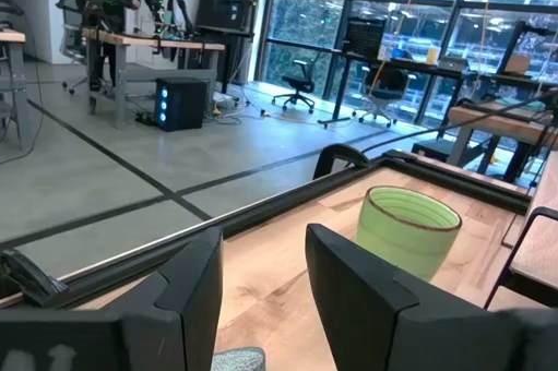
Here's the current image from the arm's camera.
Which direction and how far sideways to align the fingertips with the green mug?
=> right 14.6 centimeters
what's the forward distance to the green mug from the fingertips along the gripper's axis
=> 18.0 centimeters
